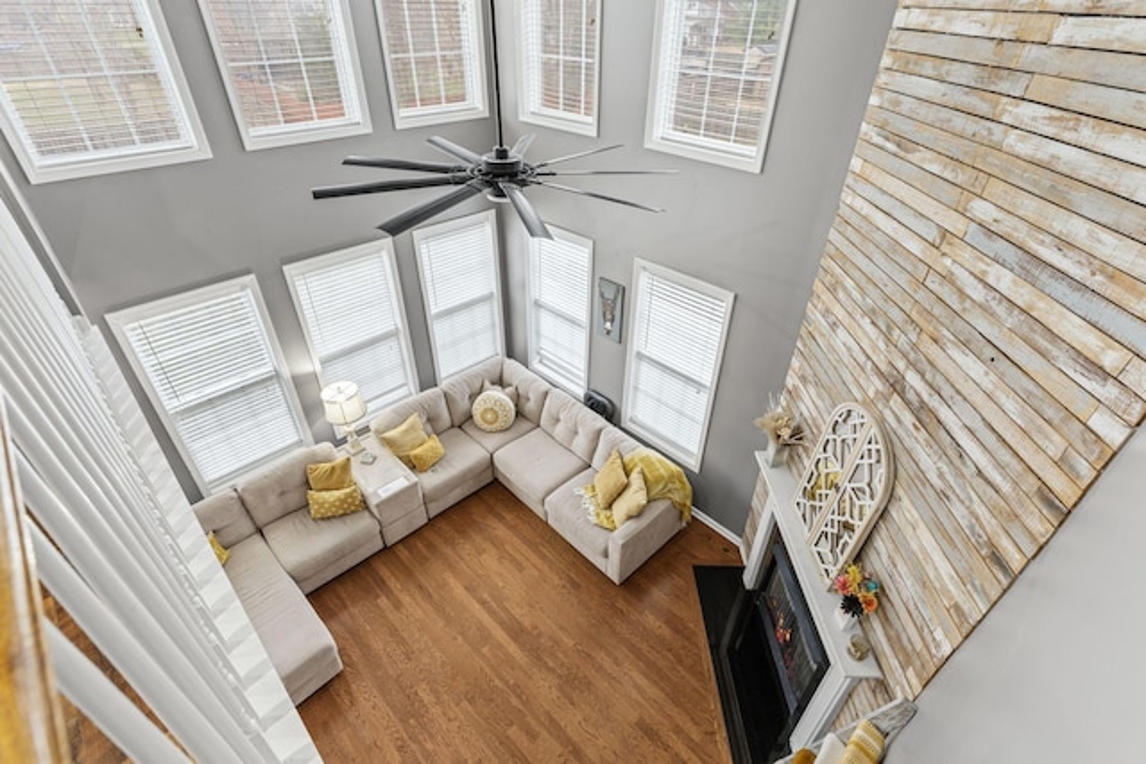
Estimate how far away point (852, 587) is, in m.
3.061
